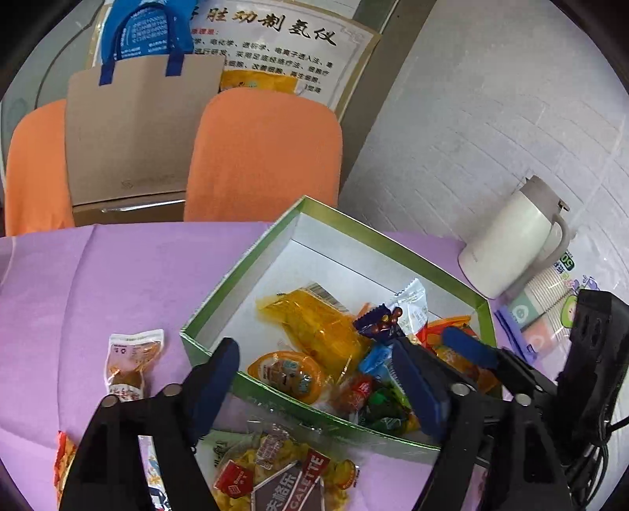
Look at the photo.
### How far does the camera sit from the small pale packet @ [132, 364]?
147 mm

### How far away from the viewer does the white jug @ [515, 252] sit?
333 mm

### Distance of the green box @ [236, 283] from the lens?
190 mm

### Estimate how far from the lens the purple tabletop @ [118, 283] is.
189 mm

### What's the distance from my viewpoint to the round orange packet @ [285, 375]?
168 mm

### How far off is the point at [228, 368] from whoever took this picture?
94 mm

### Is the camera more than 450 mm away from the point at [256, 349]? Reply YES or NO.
NO

